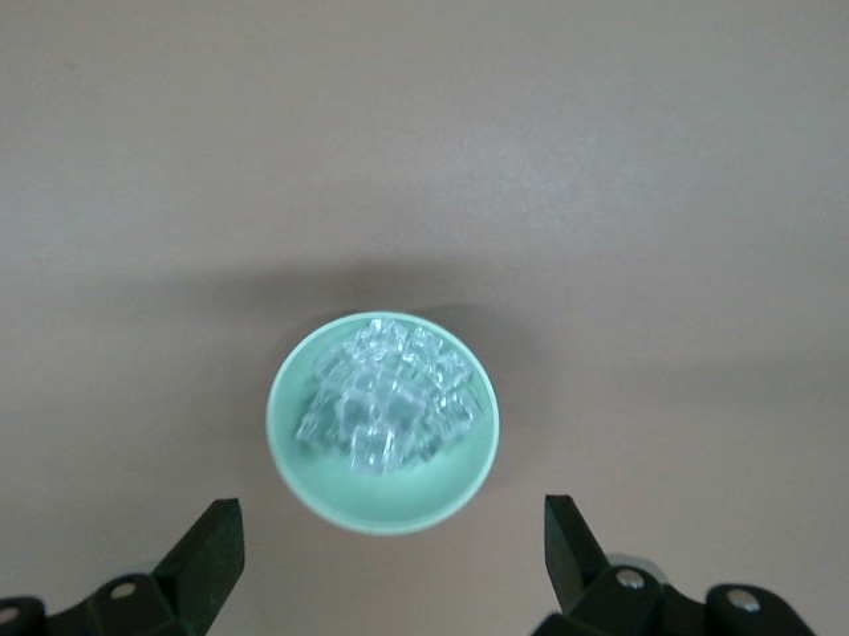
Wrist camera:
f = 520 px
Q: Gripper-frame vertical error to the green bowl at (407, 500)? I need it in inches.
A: down by 2.7 inches
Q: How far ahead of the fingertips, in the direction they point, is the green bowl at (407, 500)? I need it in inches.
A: 5.8 inches
